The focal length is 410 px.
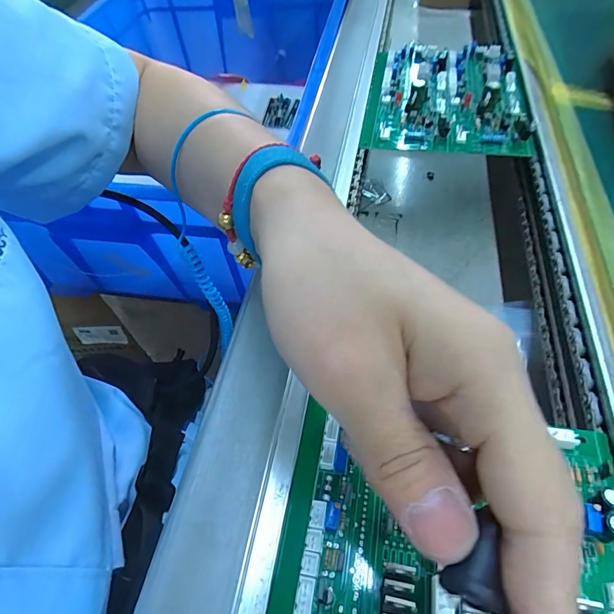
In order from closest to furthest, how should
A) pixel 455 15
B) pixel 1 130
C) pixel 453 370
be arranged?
pixel 453 370 < pixel 1 130 < pixel 455 15

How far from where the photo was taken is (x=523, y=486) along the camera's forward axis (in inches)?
3.62

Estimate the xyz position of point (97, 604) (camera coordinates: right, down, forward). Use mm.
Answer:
(-85, 121, 167)

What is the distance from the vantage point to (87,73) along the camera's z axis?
0.710 feet

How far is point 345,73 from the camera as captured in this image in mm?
548

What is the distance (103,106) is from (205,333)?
25.24 inches

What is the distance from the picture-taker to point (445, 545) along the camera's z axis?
0.329 feet

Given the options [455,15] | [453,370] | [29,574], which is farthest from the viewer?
[455,15]

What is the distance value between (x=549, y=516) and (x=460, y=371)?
3.5cm

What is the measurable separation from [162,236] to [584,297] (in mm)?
372

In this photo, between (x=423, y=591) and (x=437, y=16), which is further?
(x=437, y=16)

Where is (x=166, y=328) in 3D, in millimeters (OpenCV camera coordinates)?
(-292, 44, 856)

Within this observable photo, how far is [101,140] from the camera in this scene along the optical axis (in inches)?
8.97

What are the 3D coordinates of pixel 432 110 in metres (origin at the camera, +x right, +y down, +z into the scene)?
(0.109, -0.171, 0.358)

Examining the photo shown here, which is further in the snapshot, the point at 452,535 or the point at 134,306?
the point at 134,306

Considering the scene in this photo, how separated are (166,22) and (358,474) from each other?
99.8 centimetres

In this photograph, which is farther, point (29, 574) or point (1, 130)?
point (1, 130)

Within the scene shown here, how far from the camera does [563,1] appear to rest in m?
0.654

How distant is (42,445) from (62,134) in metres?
0.147

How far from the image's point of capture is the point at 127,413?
31.2 centimetres

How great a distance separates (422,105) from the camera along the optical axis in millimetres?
365

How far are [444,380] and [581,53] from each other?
0.909 m

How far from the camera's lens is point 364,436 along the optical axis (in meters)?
0.106
